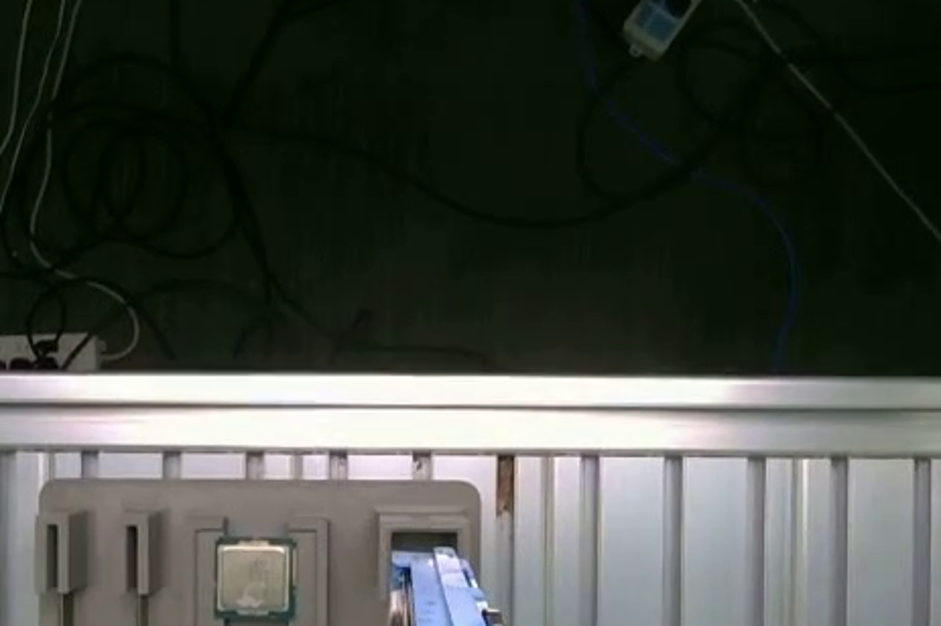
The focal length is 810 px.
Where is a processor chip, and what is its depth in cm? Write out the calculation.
Position in the image: (255, 568)
Opposite edges: (254, 539), (254, 616)
Apparent size = 616 - 539 = 77 px
Real size ≈ 3.5 cm
Depth = focal length · real size / apparent size = 810 · 3.5 / 77 = 36.8 cm
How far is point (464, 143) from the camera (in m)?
1.217
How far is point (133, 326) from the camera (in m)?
1.232
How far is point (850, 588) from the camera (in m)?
0.384
